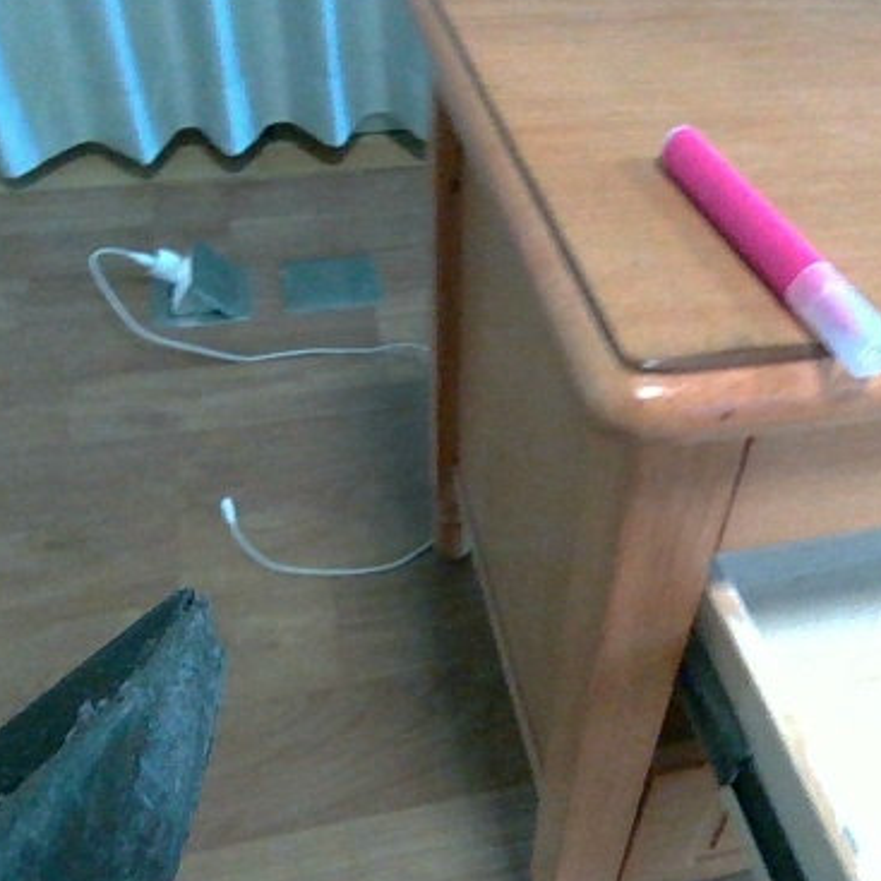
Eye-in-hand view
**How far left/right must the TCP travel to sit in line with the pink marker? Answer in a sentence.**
The left/right displacement of the pink marker relative to the tool tip is 7.2 centimeters right.

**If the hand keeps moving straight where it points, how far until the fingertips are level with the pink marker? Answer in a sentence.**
The approach depth from the fingertips to the pink marker is about 20.6 centimeters.

